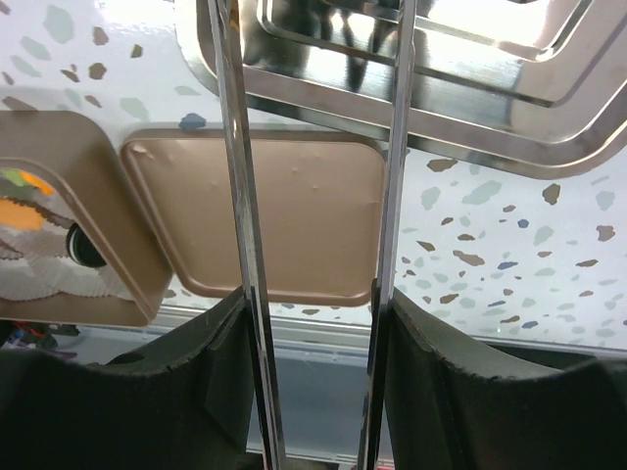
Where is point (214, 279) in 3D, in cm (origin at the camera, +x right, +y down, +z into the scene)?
(-10.6, 3.8, 38.1)

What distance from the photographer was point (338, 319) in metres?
0.413

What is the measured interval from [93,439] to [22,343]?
0.642 metres

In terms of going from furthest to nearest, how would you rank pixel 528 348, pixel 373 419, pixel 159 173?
pixel 528 348 → pixel 159 173 → pixel 373 419

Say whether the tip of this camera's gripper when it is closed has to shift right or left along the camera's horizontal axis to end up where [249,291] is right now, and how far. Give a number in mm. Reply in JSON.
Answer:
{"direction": "left", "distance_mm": 22}

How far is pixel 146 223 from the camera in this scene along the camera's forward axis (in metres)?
0.322

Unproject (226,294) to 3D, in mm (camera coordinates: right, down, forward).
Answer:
(-95, 53, 388)

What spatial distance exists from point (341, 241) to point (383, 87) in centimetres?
13.5

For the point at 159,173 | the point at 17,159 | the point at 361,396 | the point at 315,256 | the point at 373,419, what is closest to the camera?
the point at 373,419

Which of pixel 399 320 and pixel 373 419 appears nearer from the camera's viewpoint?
pixel 399 320

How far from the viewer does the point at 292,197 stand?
0.290 m

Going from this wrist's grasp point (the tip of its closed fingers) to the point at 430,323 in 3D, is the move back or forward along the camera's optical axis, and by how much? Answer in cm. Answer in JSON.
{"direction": "back", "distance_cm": 5.2}

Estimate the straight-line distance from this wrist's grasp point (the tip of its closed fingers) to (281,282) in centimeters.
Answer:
22.7

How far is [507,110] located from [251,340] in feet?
0.654

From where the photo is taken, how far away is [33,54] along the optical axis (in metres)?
0.228

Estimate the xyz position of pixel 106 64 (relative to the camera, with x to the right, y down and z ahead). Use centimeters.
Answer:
(-12.8, -10.6, 22.8)

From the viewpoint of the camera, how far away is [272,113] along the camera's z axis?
0.231 meters

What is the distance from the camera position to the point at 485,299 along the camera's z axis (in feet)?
1.187

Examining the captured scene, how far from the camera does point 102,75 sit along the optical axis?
23.3cm

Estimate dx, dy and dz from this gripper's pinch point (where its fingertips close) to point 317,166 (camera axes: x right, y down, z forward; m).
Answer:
(-0.001, -0.069, 0.118)

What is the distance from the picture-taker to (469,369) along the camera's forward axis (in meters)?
0.063

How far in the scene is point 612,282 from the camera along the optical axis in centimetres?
32.7

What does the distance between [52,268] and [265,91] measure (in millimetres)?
281

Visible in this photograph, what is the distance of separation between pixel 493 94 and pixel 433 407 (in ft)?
0.663

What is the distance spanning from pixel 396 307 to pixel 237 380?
0.157 ft

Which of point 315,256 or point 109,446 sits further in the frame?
point 315,256

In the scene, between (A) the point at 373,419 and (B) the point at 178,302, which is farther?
(B) the point at 178,302
